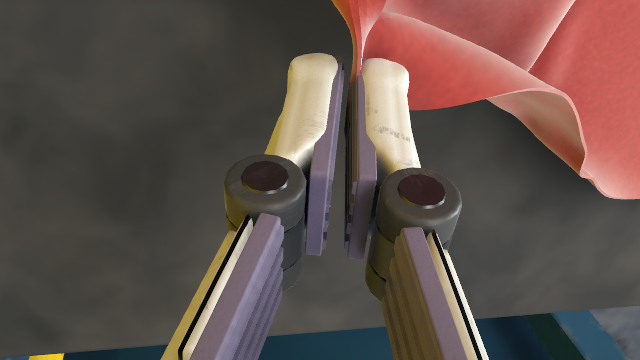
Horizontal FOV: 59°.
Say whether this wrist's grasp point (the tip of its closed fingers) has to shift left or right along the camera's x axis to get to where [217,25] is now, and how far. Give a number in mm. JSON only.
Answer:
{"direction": "left", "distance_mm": 42}

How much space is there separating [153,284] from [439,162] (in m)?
0.138

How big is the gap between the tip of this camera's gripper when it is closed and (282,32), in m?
0.086

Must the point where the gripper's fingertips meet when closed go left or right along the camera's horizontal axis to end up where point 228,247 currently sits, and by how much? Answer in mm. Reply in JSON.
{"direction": "left", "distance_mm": 22}

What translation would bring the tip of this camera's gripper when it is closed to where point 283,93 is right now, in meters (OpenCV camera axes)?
(-0.020, -0.022, 0.084)

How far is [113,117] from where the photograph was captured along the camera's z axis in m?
0.213

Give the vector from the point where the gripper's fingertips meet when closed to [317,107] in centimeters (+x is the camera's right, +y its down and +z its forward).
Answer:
(-0.6, -0.3, -1.6)

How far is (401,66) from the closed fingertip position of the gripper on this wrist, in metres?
0.021

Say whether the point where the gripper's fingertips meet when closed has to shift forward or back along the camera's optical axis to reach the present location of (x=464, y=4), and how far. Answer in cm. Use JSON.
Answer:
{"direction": "forward", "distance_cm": 4.9}

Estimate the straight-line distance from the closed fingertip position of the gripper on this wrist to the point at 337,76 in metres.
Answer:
0.013

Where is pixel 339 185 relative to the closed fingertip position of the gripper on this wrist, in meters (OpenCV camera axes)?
(0.003, 0.014, 0.110)

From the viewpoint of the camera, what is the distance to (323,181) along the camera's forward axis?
0.107 metres

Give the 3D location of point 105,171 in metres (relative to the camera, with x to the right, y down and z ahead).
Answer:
(-0.084, -0.003, 0.223)

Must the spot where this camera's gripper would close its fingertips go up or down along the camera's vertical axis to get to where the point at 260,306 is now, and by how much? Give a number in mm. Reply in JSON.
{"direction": "down", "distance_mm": 33}

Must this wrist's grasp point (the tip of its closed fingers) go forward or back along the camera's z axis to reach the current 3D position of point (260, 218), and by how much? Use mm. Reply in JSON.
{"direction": "back", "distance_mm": 40}

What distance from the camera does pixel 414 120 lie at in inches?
9.32

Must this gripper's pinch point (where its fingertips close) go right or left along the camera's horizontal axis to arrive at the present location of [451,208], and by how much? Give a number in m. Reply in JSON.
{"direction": "right", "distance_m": 0.017}

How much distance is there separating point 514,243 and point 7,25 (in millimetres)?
236

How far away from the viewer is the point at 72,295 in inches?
9.82

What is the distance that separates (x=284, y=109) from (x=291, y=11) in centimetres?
9.5
